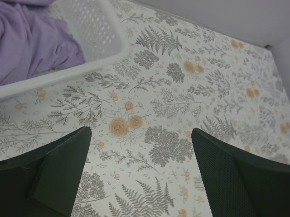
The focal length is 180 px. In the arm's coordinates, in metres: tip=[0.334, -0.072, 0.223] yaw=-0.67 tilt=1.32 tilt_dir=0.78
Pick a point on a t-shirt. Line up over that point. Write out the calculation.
T-shirt: at (32, 43)
Spot straight below the gripper: (91, 161)
Offset right in the picture ≈ -0.133 m
Offset up in the picture ≈ 0.183 m
Picture right, in the arm's axes = (cos(yaw), sin(yaw)) = (cos(-0.67), sin(-0.67)) = (0.784, -0.621)
Picture up, in the arm's axes = (-sin(yaw), cos(yaw)) = (0.621, 0.784)
Move = offset right · picture right + offset up · picture up = -0.133 · (0.784, -0.621) + 0.183 · (0.621, 0.784) = (0.009, 0.226) m
New position = tip + move = (0.334, -0.072) + (0.009, 0.226) = (0.343, 0.154) m
Length of the move = √(0.009² + 0.226²) = 0.226 m
Lined up before the move (within 0.02 m)? 0.226 ≥ 0.02, so no
